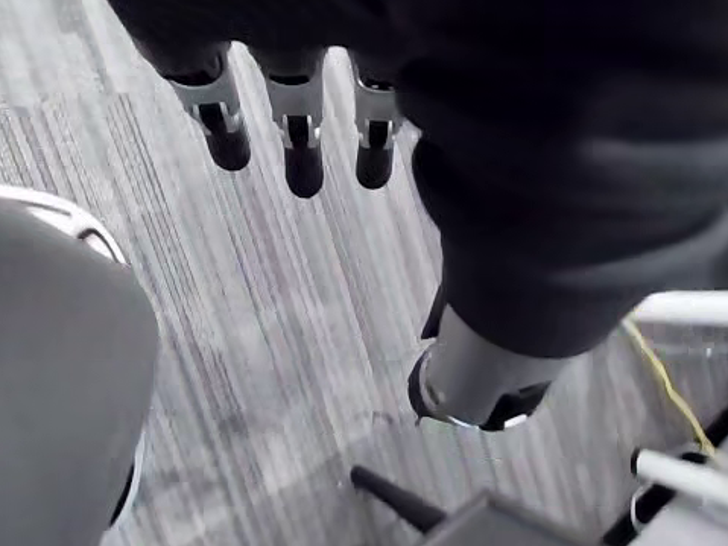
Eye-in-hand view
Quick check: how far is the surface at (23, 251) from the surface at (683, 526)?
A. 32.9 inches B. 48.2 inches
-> B.
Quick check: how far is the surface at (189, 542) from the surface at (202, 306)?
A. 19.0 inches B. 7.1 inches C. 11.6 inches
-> C.
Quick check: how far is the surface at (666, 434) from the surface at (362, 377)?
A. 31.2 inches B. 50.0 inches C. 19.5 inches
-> A.
